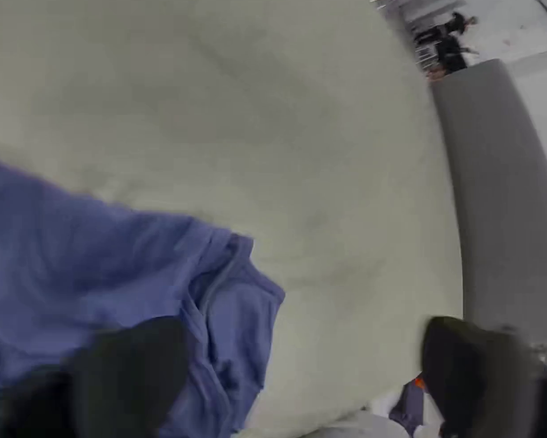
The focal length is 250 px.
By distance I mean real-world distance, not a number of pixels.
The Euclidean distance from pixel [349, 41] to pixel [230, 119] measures 48.4 cm.
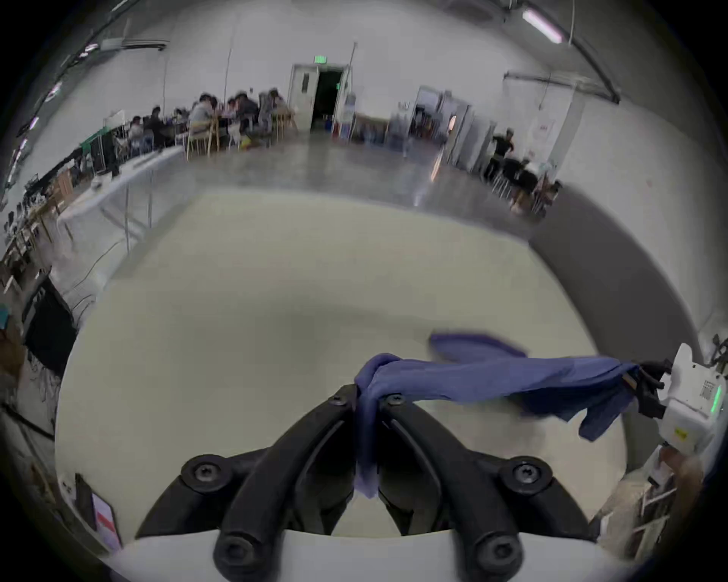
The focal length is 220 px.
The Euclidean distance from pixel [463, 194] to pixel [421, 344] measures 386.3 cm.
